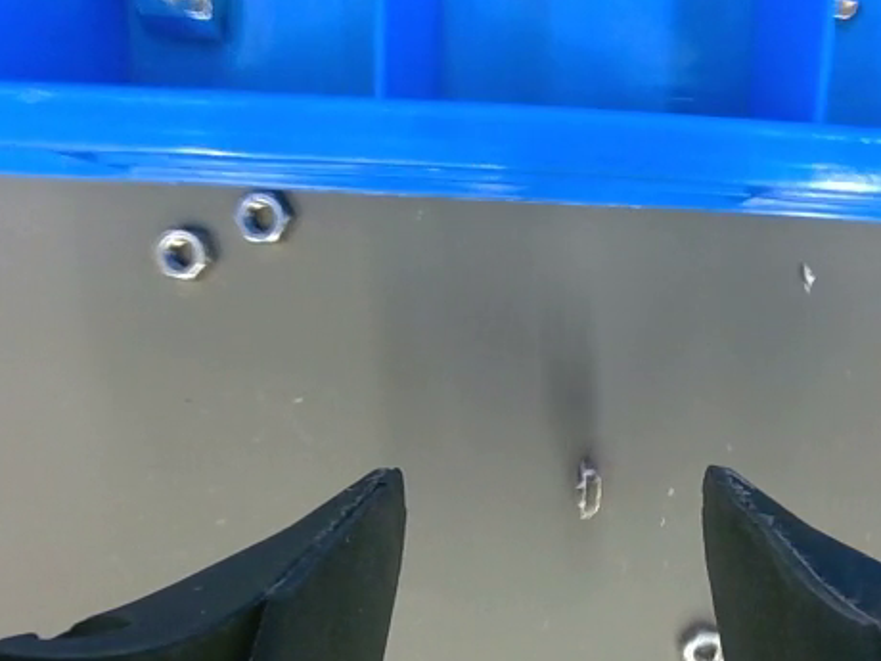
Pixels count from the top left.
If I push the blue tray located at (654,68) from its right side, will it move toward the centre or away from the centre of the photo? toward the centre
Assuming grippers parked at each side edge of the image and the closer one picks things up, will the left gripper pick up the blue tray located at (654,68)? no
